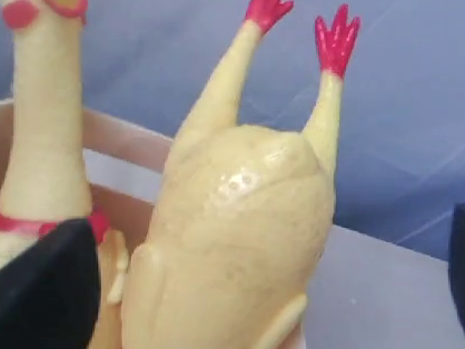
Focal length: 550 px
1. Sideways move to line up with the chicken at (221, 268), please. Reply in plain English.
2 cm to the left to line up with the chicken at (221, 268).
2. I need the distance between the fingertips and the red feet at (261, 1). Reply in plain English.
Estimated at 23 cm.
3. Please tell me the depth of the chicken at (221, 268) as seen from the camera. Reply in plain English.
Roughly 23 cm from the viewpoint.
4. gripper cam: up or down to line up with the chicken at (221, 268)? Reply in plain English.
Go down.
